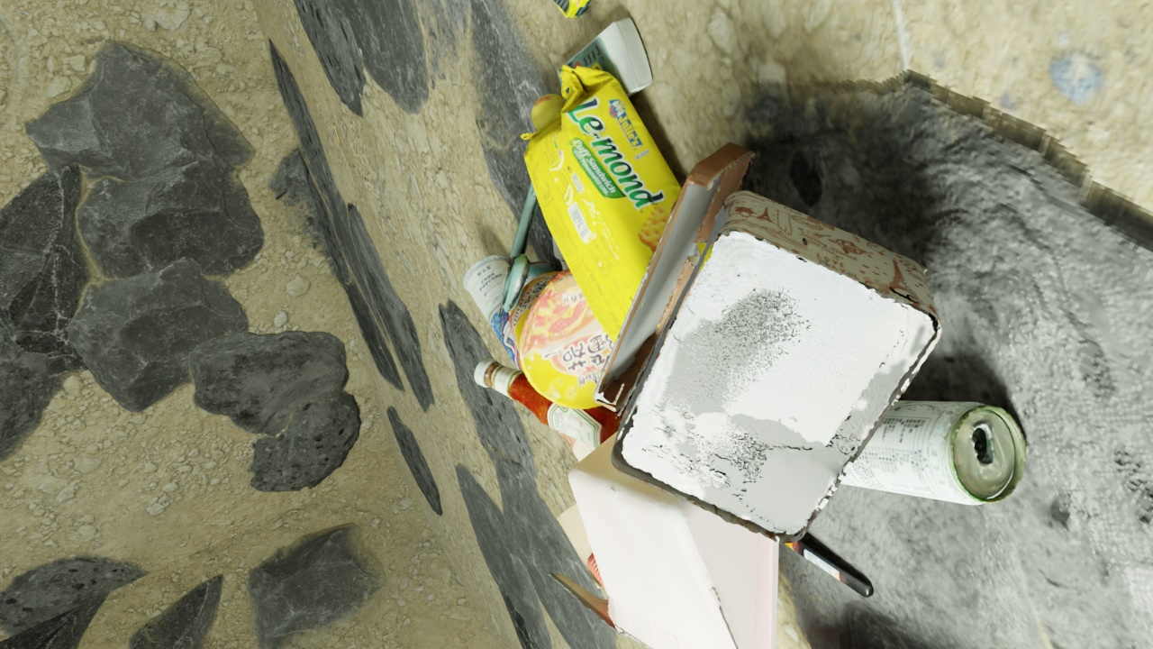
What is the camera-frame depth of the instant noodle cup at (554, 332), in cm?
85.9
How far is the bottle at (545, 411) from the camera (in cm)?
91.4
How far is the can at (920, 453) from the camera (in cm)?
52.2
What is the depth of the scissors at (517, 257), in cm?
87.5
